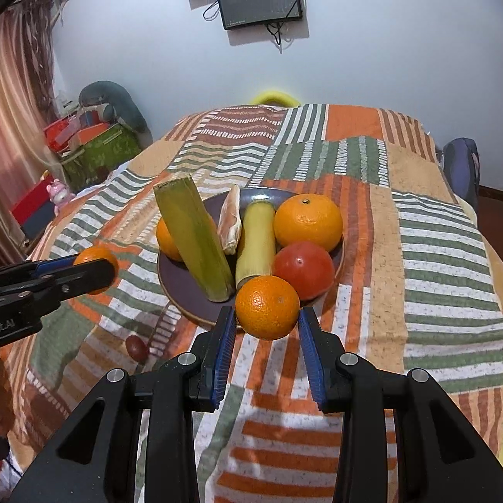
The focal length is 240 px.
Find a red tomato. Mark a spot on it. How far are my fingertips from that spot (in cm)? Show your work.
Where the fingertips would meet: at (266, 322), depth ~ 12.9 cm
Red tomato: at (303, 270), depth ~ 17.5 cm
Forward = object depth - fingertip depth = 17.5 - 12.9 = 4.6 cm
Right of the fingertips ~ 2.7 cm
Down from the fingertips ~ -2.6 cm
Straight-line distance = sqrt(forward**2 + right**2 + down**2) = sqrt(4.6**2 + 2.7**2 + (-2.6)**2) = 5.9 cm
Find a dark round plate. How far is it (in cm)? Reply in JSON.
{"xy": [183, 286], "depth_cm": 22.0}
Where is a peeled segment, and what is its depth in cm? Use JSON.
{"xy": [230, 224], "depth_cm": 21.9}
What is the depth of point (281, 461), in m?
0.116
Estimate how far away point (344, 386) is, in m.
0.068
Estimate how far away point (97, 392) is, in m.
0.053
